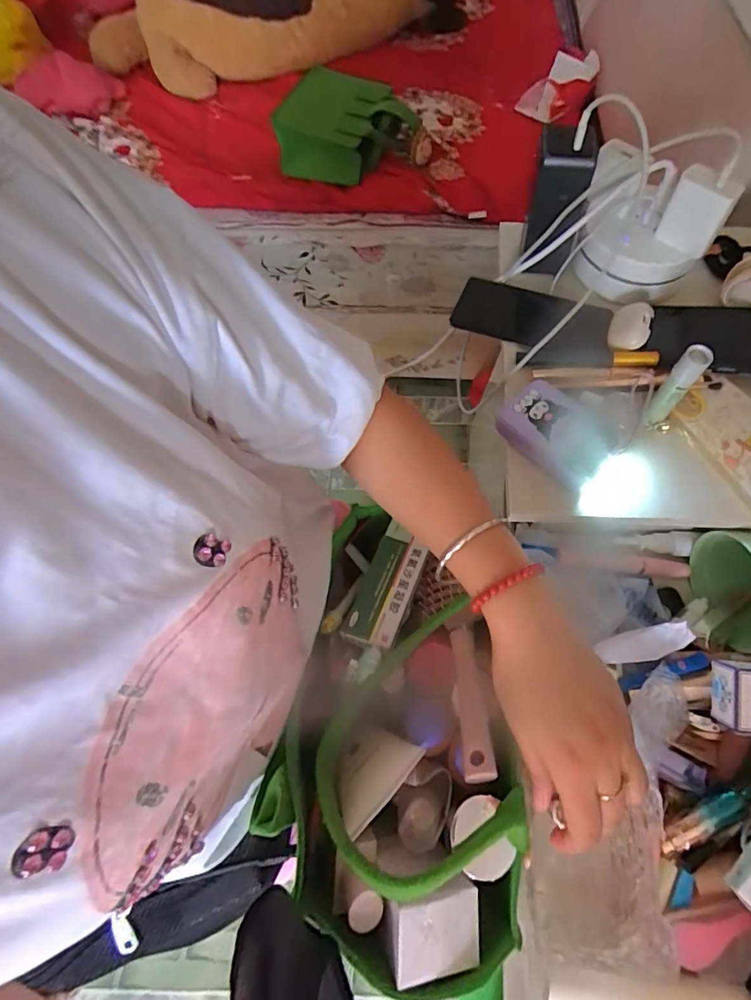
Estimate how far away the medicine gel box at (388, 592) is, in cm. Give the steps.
Opposite edges: (409, 534), (361, 646)
Real span: about 11.2 cm
Span in the image = sqrt((409 - 361)^2 + (646 - 534)^2) = 122 px
Focal length: about 470 px
Distance = focal length * real span / span in the image = 470 * 11.2 / 122 = 43.1 cm
